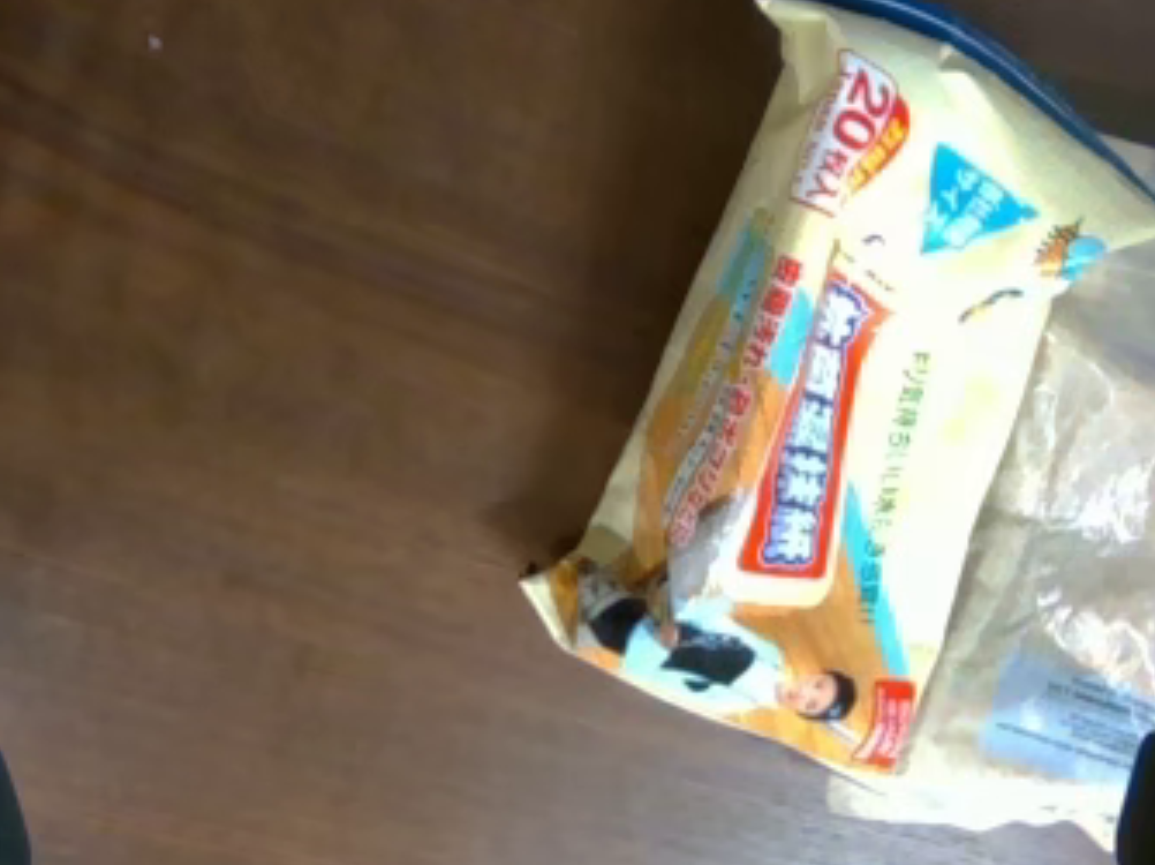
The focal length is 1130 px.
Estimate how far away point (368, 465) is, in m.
0.33
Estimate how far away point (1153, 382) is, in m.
0.34
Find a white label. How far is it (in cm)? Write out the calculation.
Location: (1066, 728)
Edges: (1102, 779), (1125, 692)
Size in the image = sqrt((1125 - 1102)^2 + (779 - 692)^2) = 90 px
True size: about 2.9 cm
Distance = focal length * true size / size in the image = 1130 * 2.9 / 90 = 36.4 cm
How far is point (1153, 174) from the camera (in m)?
0.34
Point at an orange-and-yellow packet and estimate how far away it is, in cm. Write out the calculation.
Location: (935, 195)
Edges: (723, 719), (995, 42)
Size in the image = sqrt((995 - 723)^2 + (719 - 42)^2) = 730 px
True size: about 19.4 cm
Distance = focal length * true size / size in the image = 1130 * 19.4 / 730 = 30.0 cm
